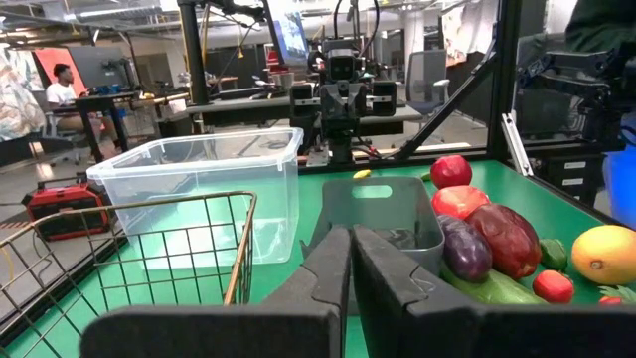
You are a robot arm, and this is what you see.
Input: Which is the closer of the two, point <307, 273> or point <500, 165>?
Output: point <307, 273>
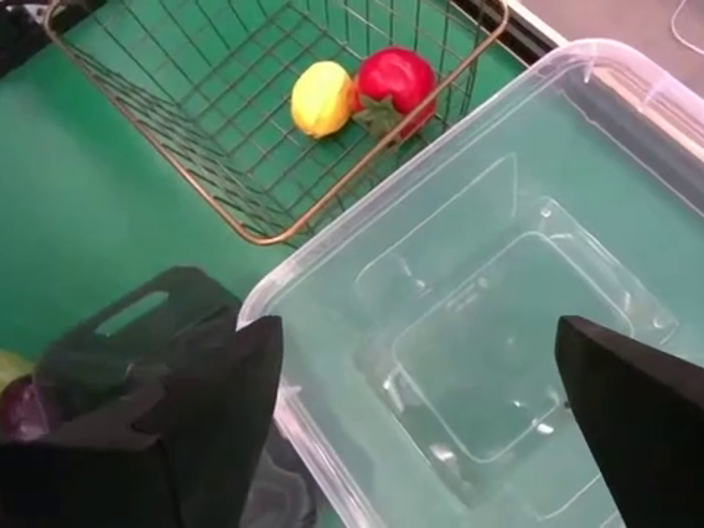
Input: Which is the closer of the two, point <581, 96> or point <574, 192>?
Output: point <581, 96>
